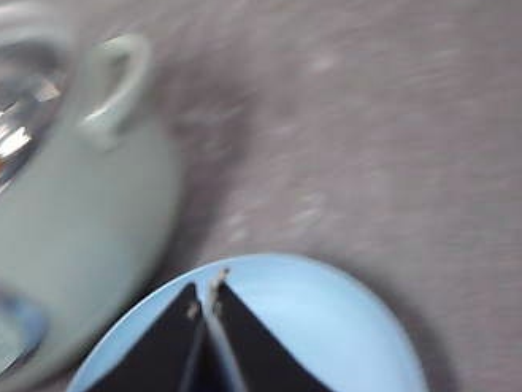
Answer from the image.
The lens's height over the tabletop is 31.1 cm.
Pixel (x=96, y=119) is 11.6 cm above the tabletop.
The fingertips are 21.2 cm off the tabletop.
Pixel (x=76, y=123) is 12.1 cm above the tabletop.
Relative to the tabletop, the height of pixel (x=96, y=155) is 9.9 cm.
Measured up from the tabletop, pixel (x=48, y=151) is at 12.5 cm.
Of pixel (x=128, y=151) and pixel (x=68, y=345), pixel (x=128, y=151) is higher.
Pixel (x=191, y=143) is 0.0 cm above the tabletop.
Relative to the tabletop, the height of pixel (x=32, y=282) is 8.3 cm.
